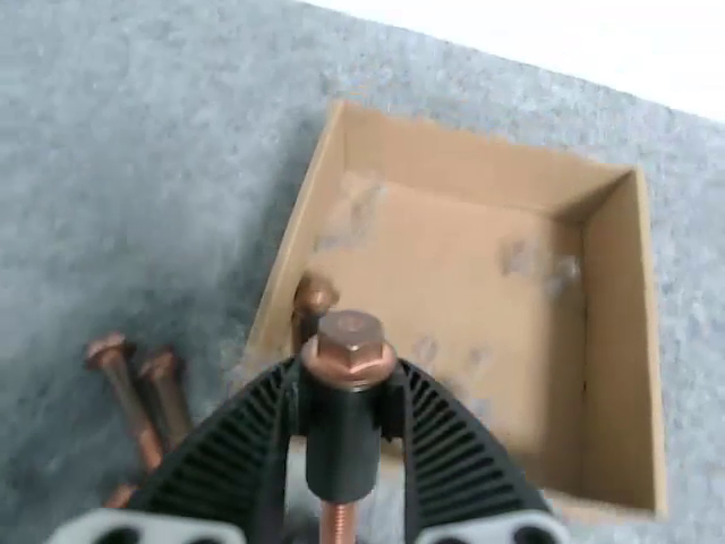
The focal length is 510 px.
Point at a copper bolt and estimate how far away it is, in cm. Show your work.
Pixel: (107, 354)
Endpoints: (100, 339), (160, 443)
Size in pixels = √((160 − 100)² + (443 − 339)²) = 120 px
True size ≈ 5.0 cm
Distance from the camera = focal length × true size ÷ size in pixels = 510 × 5.0 ÷ 120 = 21.2 cm
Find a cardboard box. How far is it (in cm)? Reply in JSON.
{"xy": [500, 255], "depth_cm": 27.1}
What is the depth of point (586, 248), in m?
0.27
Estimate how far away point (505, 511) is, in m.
0.08
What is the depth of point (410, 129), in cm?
25.2
